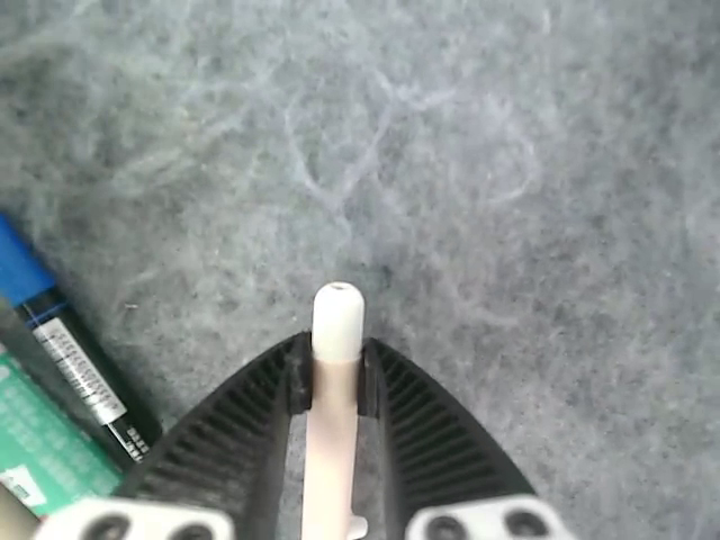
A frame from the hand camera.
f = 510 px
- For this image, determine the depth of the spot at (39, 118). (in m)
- approx. 0.118 meters
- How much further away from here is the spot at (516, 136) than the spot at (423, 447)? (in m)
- approx. 0.029 meters
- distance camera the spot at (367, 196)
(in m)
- approx. 0.124 meters
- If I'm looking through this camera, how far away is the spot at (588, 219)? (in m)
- approx. 0.128 meters
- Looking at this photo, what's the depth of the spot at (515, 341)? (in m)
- approx. 0.135 meters
